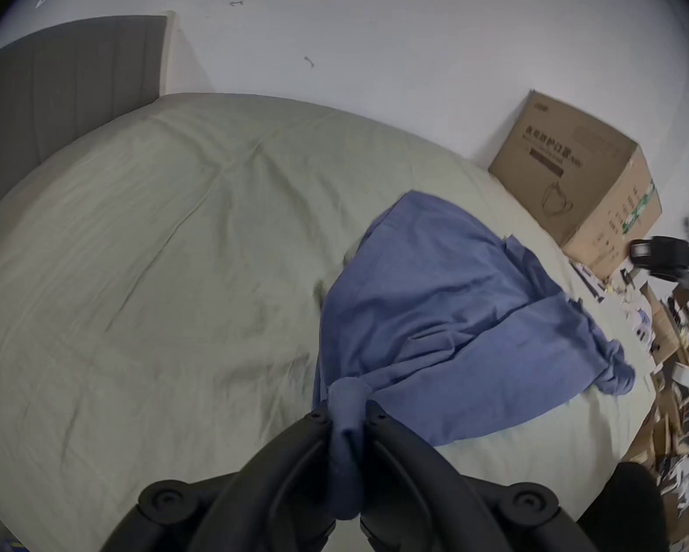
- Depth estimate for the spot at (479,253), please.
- Judging by eye, the spot at (479,253) is 31.1 cm from the camera.
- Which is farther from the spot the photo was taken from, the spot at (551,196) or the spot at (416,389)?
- When the spot at (551,196) and the spot at (416,389) are compared by camera distance, the farther is the spot at (551,196).
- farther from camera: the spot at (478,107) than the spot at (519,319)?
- yes
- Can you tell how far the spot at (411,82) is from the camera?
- The spot at (411,82) sits 76.4 cm from the camera.
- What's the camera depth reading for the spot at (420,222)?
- The distance between the lens and the spot at (420,222) is 31.5 cm.
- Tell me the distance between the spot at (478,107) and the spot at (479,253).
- A straight line from the spot at (478,107) to the spot at (479,253) would be 95.1 cm long.
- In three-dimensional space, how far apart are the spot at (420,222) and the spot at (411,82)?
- The straight-line distance between the spot at (420,222) and the spot at (411,82) is 84.1 cm.
